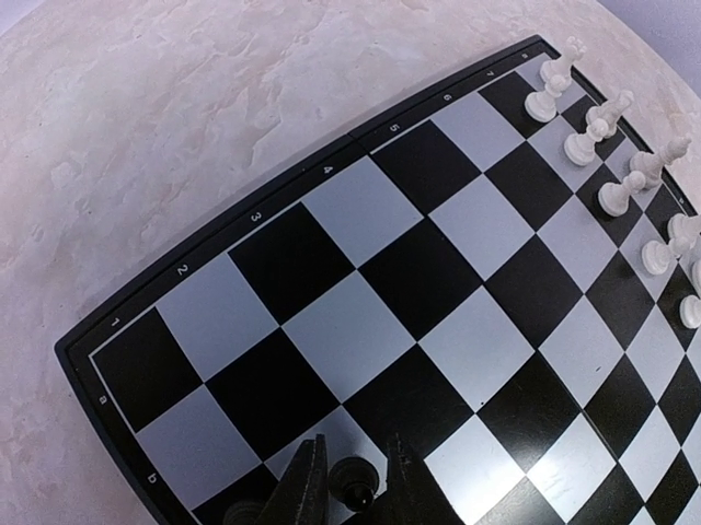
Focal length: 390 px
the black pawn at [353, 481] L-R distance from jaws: 0.1 centimetres left
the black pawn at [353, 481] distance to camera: 10.0 centimetres
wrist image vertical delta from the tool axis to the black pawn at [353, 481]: 1.3 centimetres down
